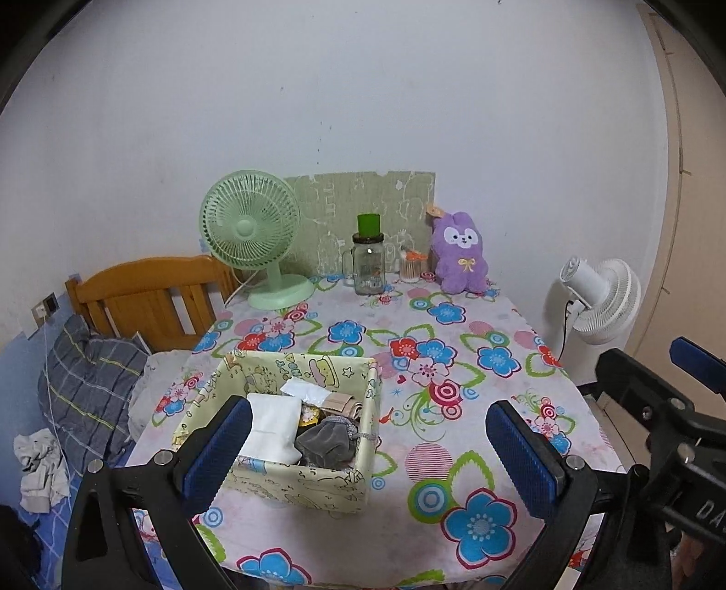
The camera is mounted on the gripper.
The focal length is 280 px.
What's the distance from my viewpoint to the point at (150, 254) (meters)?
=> The depth is 0.742 m.
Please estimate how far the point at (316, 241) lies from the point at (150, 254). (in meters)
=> Looks like 0.580 m.
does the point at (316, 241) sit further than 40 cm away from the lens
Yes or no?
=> yes
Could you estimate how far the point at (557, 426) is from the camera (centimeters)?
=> I'd estimate 29.6 cm.
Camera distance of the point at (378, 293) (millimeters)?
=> Roughly 677 mm.
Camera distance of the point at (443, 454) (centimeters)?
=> Approximately 29.0 cm.
